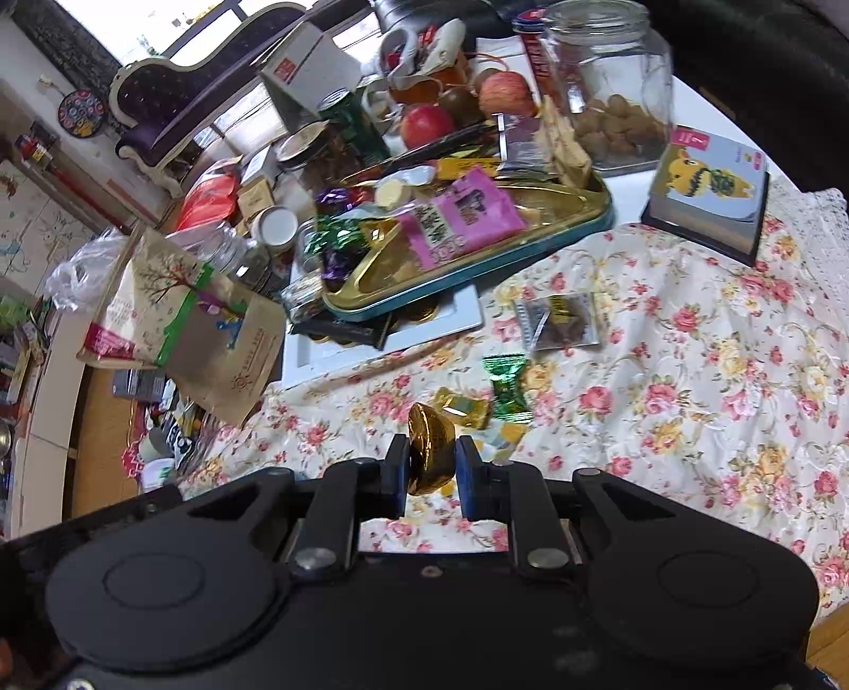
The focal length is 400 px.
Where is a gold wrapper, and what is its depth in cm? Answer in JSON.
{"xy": [464, 411], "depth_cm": 30.9}
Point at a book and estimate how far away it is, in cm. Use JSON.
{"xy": [711, 183], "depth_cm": 28.0}
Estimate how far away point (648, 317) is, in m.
0.289
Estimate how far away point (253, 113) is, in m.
2.119
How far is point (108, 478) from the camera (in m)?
1.041
